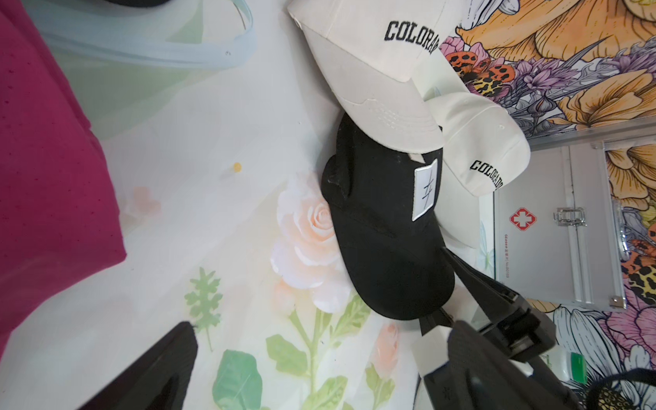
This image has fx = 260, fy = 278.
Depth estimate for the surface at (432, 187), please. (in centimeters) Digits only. 26.9
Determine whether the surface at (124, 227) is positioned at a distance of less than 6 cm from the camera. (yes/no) No.
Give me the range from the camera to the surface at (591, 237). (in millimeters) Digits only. 425
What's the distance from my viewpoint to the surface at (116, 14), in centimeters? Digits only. 14.2
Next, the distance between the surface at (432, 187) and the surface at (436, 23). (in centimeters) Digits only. 14.0
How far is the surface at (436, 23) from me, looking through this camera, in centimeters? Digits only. 22.3
